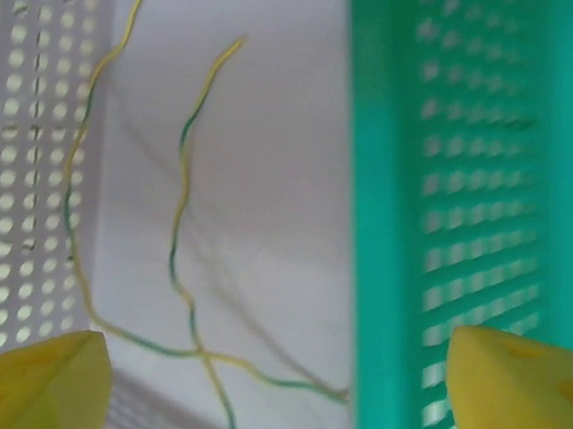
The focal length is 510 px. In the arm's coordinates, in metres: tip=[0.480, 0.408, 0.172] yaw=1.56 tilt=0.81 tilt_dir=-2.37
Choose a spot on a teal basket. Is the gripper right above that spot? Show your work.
Teal basket: pixel (517, 66)
Where the gripper would land: (384, 309)
Error right in the picture ≈ 0.021 m
Error up in the picture ≈ 0.073 m
Picture right, in the arm's axes = (cos(yaw), sin(yaw)) = (cos(1.56), sin(1.56)) = (0.011, 1.000)
Picture up, in the arm's axes = (-sin(yaw), cos(yaw)) = (-1.000, 0.011)
Move = error right * picture right + error up * picture up = 0.021 * (0.011, 1.000) + 0.073 * (-1.000, 0.011) = (-0.073, 0.022) m
New position = tip + move = (0.480, 0.408) + (-0.073, 0.022) = (0.407, 0.430) m
Length of the move = sqrt((-0.073)^2 + 0.022^2) = 0.076 m
Lined up (within 0.02 m)? 0.076 >= 0.02, so no
